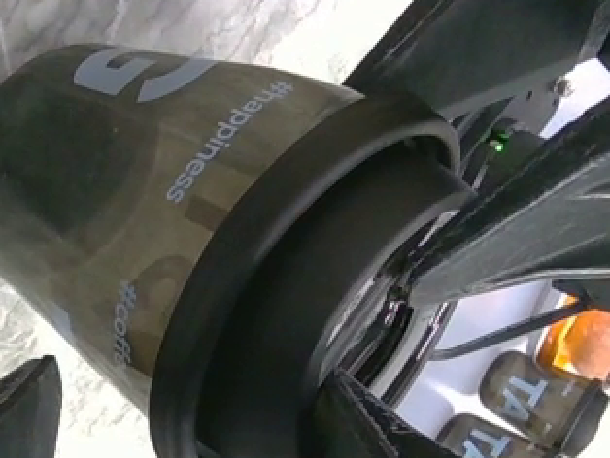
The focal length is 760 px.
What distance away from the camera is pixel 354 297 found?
12.6cm

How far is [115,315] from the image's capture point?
136 mm

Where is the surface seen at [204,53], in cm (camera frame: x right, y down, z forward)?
(-3.1, -5.4, 23.8)

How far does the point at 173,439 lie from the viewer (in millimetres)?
130

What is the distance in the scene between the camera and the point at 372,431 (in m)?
0.11

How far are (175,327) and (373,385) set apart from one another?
0.06m

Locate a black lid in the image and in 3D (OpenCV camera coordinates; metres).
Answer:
(267, 307), at (-0.006, 0.013, 0.127)

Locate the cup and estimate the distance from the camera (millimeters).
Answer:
[103,191], 144 millimeters

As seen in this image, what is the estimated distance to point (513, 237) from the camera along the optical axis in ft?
0.49

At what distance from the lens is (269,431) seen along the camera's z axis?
0.421 ft

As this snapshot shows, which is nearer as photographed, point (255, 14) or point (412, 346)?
point (412, 346)

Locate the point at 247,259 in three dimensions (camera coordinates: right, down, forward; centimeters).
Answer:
(-0.9, 0.5, 12.4)

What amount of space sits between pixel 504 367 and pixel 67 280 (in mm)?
681

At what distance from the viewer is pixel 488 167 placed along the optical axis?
0.44 m

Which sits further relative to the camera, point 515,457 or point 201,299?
point 515,457

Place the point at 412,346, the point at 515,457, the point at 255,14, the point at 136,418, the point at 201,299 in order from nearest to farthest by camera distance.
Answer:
the point at 201,299
the point at 412,346
the point at 255,14
the point at 136,418
the point at 515,457

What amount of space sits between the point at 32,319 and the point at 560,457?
0.60 m

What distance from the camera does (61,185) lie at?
15.2cm

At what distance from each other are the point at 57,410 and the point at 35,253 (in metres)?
0.03
